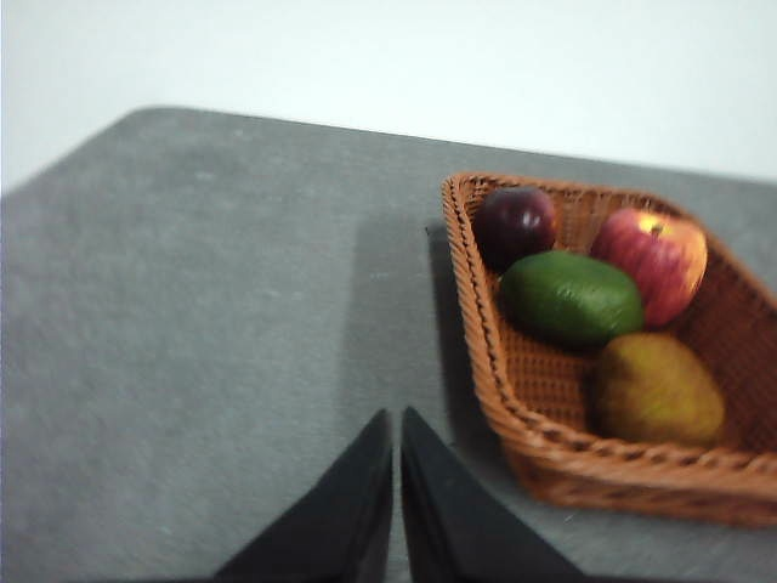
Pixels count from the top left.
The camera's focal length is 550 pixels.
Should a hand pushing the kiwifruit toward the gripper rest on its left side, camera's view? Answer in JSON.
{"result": "no"}
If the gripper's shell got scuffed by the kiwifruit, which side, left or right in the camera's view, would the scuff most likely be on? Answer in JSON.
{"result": "right"}
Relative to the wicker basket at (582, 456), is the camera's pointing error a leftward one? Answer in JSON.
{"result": "yes"}
